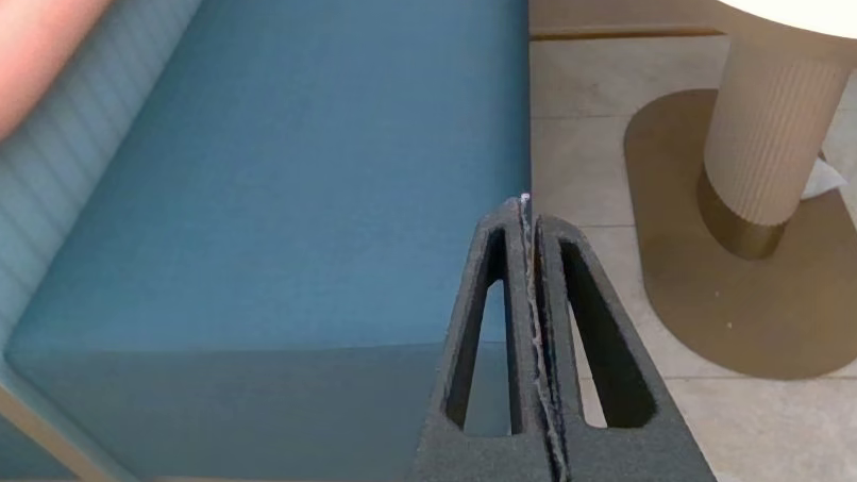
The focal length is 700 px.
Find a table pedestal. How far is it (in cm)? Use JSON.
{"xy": [763, 297], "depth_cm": 111.2}
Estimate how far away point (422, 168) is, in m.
0.753
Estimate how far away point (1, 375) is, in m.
0.655
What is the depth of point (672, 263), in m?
1.170
